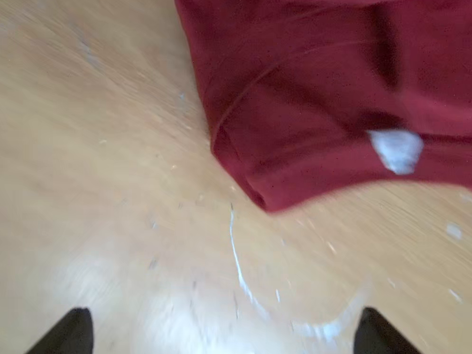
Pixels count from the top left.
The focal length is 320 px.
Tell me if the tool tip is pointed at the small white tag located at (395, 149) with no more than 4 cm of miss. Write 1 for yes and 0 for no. 0
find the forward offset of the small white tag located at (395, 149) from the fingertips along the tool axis 8.5 cm.
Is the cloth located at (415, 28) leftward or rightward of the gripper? Right for the cloth located at (415, 28).
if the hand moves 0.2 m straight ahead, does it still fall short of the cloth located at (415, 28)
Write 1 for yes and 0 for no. 0
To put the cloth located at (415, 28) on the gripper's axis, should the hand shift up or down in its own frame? It's up in the gripper's frame.
